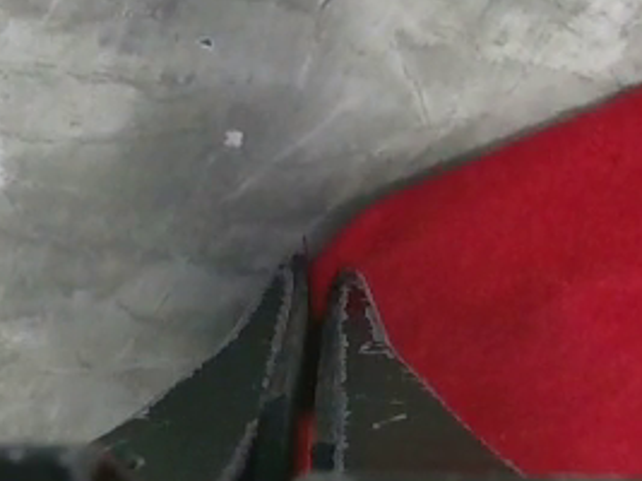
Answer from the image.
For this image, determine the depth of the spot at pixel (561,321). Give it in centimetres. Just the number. 17.1
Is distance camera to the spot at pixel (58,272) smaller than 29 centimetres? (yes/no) yes
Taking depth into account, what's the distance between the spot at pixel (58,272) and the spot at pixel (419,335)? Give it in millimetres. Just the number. 62
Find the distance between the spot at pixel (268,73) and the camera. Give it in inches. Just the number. 5.3
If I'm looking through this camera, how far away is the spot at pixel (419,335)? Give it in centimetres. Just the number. 16.6
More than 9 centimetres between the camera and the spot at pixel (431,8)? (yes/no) yes
